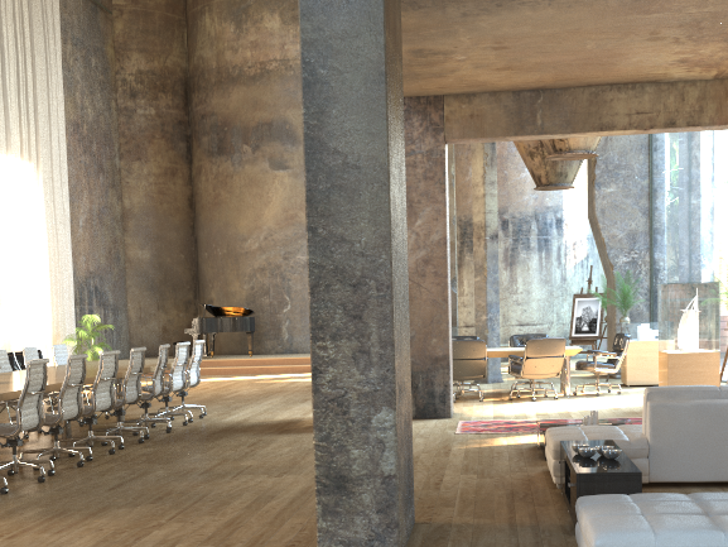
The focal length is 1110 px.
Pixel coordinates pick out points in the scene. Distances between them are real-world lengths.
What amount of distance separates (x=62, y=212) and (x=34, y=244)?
1.66m

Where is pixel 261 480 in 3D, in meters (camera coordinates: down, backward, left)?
(1.67, -8.81, 0.83)

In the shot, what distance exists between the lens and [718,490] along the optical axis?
304 inches

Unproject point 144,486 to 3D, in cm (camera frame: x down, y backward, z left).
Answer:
(169, -866, 175)

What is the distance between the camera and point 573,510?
659 cm

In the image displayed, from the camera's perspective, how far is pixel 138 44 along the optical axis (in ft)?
93.3

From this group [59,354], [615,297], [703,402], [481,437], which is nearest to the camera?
[703,402]

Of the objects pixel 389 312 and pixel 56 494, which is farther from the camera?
pixel 56 494

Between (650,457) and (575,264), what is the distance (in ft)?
63.8

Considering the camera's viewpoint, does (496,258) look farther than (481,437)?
Yes

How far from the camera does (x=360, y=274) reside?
5.83 meters

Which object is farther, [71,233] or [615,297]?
[71,233]

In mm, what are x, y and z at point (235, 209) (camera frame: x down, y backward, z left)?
(-1560, -27713, 3180)

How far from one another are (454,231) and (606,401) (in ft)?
19.8

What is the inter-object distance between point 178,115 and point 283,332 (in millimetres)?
6433

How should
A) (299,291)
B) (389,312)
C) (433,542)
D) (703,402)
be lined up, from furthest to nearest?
(299,291), (703,402), (433,542), (389,312)

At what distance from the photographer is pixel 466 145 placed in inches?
1066

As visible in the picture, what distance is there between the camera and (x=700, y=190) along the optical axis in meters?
28.4

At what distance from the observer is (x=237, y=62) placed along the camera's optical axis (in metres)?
27.7

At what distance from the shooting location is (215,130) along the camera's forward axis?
28.1 m

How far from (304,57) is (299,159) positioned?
851 inches

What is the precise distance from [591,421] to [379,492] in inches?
173

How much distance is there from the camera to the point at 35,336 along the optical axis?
21729 mm
